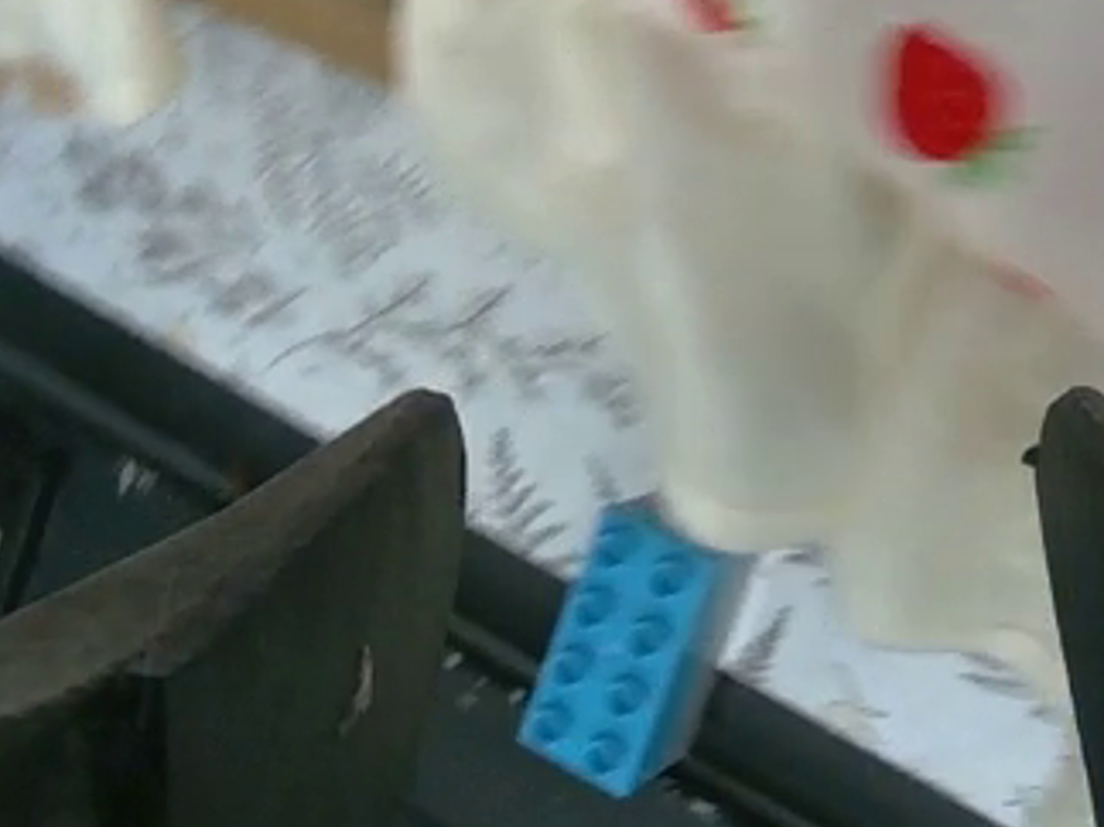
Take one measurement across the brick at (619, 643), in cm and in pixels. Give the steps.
Actual span ≈ 4.1 cm
Opposite edges: (555, 620), (709, 675)
Apparent span = sqrt((709 - 555)^2 + (675 - 620)^2) = 164 px
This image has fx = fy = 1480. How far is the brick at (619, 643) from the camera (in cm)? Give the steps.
Depth = focal length * actual span / apparent span = 1480 * 4.1 / 164 = 37.0 cm
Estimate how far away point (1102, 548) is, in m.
0.12
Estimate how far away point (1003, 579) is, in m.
0.24
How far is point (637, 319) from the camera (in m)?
0.24
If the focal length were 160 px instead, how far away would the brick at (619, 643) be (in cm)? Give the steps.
Depth = focal length * actual span / apparent span = 160 * 4.1 / 164 = 4.0 cm
